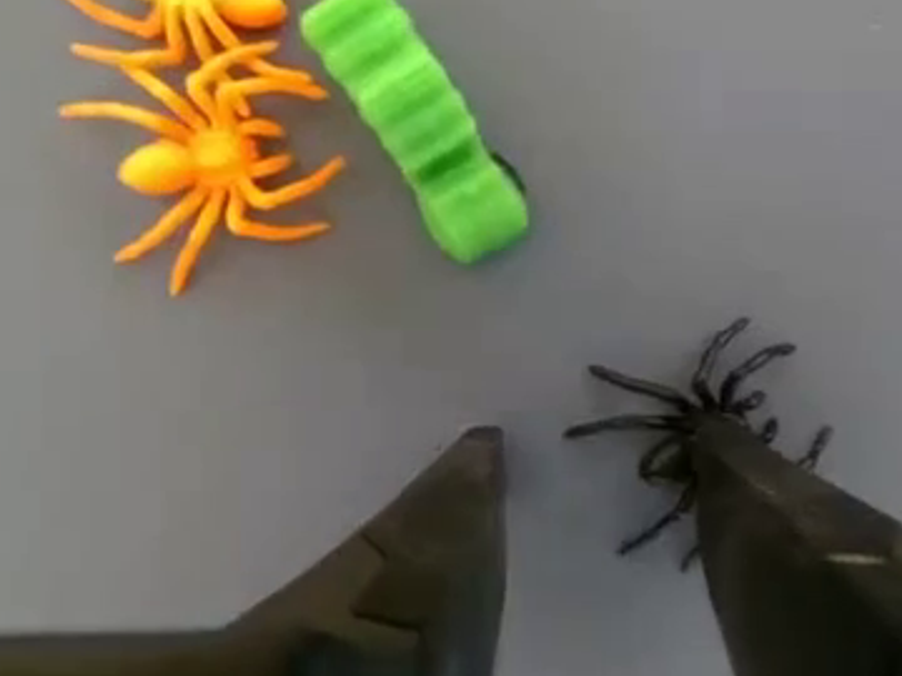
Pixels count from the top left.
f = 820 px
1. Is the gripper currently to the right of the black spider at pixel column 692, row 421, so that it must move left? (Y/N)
N
